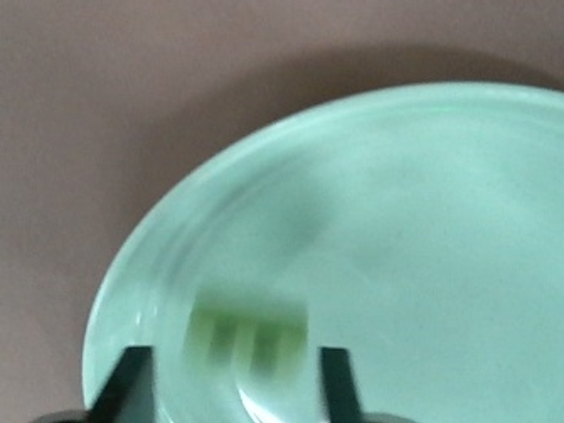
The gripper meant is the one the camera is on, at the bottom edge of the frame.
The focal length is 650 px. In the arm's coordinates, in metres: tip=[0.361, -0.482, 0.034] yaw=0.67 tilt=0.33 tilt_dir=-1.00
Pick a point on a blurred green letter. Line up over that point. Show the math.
Blurred green letter: pixel (248, 339)
Going straight down, the gripper lands at: (243, 323)
Error right in the image ≈ 0.001 m
Error up in the image ≈ -0.006 m
Image right, in the arm's axes = (cos(yaw), sin(yaw)) = (cos(0.67), sin(0.67)) = (0.784, 0.621)
Image up, in the arm's axes = (-sin(yaw), cos(yaw)) = (-0.621, 0.784)
Move = error right * image right + error up * image up = 0.001 * (0.784, 0.621) + (-0.006) * (-0.621, 0.784) = (0.005, -0.004) m
New position = tip + move = (0.361, -0.482) + (0.005, -0.004) = (0.366, -0.486) m
Length of the move = sqrt(0.005^2 + (-0.004)^2) = 0.006 m
Lined up before the move (within 0.02 m)? 0.006 < 0.02, so yes
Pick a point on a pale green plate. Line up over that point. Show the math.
Pale green plate: pixel (489, 255)
Going straight down, the gripper lands at: (243, 323)
Error right in the image ≈ 0.072 m
Error up in the image ≈ 0.021 m
Image right, in the arm's axes = (cos(yaw), sin(yaw)) = (cos(0.67), sin(0.67)) = (0.784, 0.621)
Image up, in the arm's axes = (-sin(yaw), cos(yaw)) = (-0.621, 0.784)
Move = error right * image right + error up * image up = 0.072 * (0.784, 0.621) + 0.021 * (-0.621, 0.784) = (0.043, 0.061) m
New position = tip + move = (0.361, -0.482) + (0.043, 0.061) = (0.404, -0.421) m
Length of the move = sqrt(0.043^2 + 0.061^2) = 0.075 m
Lined up before the move (within 0.02 m)? 0.075 >= 0.02, so no
